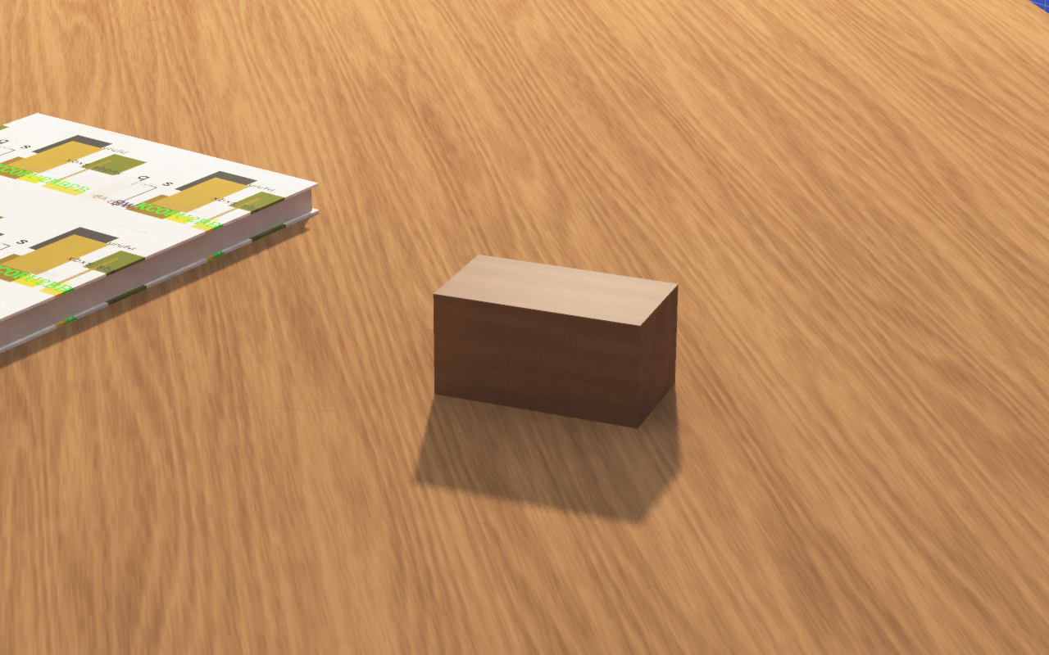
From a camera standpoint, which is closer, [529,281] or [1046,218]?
[529,281]

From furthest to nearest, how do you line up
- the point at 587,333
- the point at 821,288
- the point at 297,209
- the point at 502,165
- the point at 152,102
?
the point at 152,102 → the point at 502,165 → the point at 297,209 → the point at 821,288 → the point at 587,333

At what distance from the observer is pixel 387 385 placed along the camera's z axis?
2.393 ft

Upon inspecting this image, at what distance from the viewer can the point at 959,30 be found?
1.093 metres

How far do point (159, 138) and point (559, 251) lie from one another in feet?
0.650

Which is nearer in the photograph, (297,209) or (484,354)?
(484,354)

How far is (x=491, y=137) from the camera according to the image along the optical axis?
94.9 centimetres

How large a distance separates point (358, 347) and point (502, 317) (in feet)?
0.227

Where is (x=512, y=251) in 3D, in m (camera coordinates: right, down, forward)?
(-0.004, -0.026, 0.834)

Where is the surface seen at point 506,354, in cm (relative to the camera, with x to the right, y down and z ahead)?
(-0.5, 0.8, 70.9)

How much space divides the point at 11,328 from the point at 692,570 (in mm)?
251

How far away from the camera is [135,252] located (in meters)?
0.800

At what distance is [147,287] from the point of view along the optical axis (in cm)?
80.1

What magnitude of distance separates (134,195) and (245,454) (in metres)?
0.196

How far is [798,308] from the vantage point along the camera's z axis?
78.7 centimetres

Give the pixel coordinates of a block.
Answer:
(556, 340)

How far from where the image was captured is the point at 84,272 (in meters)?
0.784

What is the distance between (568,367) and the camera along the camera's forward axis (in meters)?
0.703
